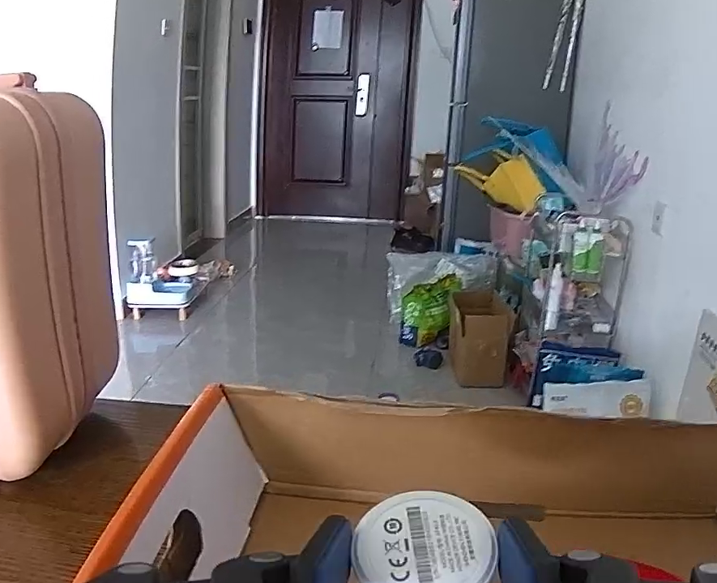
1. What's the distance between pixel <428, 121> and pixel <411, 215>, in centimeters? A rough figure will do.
75
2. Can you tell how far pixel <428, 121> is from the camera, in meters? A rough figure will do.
4.39
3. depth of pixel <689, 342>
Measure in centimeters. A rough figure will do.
131
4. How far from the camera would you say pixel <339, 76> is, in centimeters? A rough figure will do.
435
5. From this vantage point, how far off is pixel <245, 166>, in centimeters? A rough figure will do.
444
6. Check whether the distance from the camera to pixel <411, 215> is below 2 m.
no
